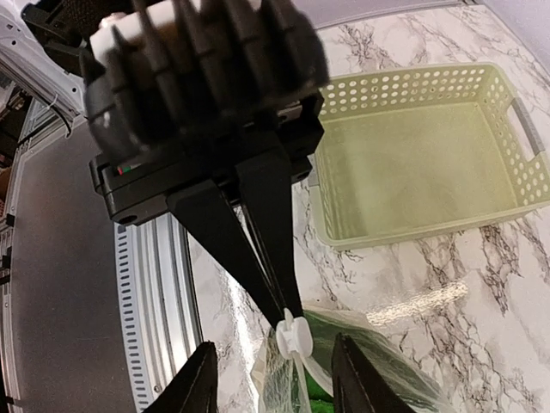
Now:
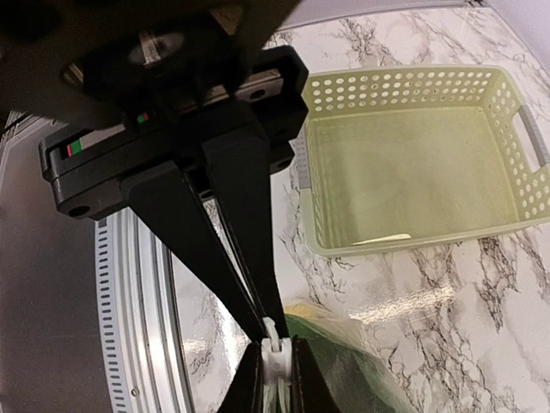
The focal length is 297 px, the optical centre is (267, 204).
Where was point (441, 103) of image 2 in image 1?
[438, 101]
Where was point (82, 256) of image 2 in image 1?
[102, 261]
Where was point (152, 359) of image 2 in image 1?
[174, 356]
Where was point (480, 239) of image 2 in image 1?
[482, 227]
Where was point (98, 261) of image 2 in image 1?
[118, 264]
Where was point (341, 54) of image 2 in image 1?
[342, 59]
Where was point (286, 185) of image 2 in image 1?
[296, 185]
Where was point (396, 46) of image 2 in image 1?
[394, 48]
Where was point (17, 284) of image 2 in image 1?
[38, 291]
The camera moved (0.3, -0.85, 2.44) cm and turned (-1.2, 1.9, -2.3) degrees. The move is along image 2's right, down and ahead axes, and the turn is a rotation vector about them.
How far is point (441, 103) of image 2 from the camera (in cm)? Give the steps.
Match in image 1: (438, 101)
Lens distortion: too large to triangulate
Estimated depth: about 35.2 cm
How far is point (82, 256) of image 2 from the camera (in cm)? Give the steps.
Match in image 1: (102, 261)
Lens distortion: too large to triangulate
Estimated depth: about 40.5 cm
